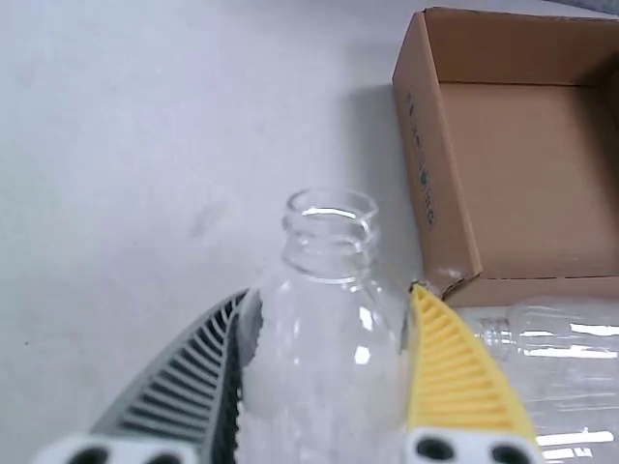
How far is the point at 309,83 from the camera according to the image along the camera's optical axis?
0.304m

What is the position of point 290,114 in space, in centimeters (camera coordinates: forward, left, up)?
(28.8, 1.3, 7.8)

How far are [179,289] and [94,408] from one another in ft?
0.210

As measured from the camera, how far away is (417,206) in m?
0.251

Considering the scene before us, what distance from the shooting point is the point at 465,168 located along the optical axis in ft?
0.921

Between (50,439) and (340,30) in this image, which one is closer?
(50,439)

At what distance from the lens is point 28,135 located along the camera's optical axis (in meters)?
0.261

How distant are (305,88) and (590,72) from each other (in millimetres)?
204

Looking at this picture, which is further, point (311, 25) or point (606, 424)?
point (311, 25)

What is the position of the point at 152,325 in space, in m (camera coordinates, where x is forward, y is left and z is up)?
(0.214, 0.077, -0.045)

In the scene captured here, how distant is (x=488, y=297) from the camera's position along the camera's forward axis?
214 millimetres

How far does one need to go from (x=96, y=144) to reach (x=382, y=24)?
0.751 feet

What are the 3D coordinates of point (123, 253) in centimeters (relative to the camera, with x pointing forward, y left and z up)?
(23.1, 9.8, -1.1)

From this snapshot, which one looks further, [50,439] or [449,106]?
[449,106]

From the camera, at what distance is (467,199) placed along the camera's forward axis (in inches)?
10.55

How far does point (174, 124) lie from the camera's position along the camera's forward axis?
0.276 m

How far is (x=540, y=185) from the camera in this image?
0.279 m

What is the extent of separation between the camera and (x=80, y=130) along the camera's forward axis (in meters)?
0.267

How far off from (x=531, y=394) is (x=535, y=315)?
40 mm

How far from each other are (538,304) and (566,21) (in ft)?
0.602

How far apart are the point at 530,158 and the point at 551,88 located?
72mm
